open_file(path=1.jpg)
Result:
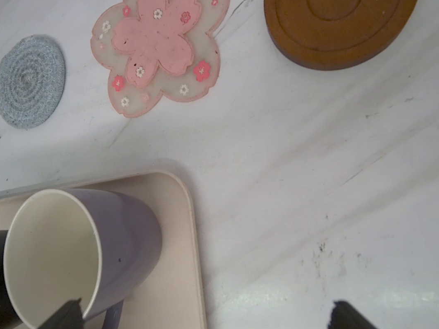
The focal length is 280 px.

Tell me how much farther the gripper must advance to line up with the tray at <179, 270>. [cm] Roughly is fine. 11
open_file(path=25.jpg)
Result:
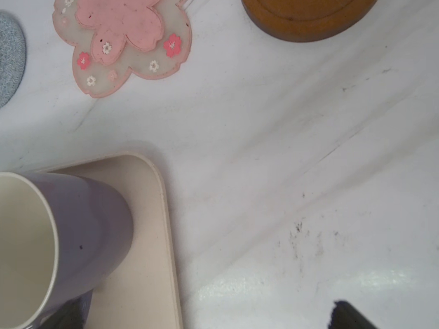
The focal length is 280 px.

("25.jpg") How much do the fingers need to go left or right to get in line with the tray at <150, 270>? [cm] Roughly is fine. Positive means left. +4
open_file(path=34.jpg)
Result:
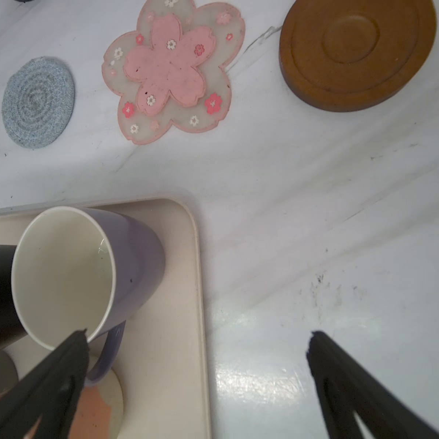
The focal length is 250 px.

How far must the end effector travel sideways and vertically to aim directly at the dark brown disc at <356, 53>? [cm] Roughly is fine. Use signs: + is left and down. -13, -10
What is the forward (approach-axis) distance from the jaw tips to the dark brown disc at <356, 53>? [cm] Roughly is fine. 16
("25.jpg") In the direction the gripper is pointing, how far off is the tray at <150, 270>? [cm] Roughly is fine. 10
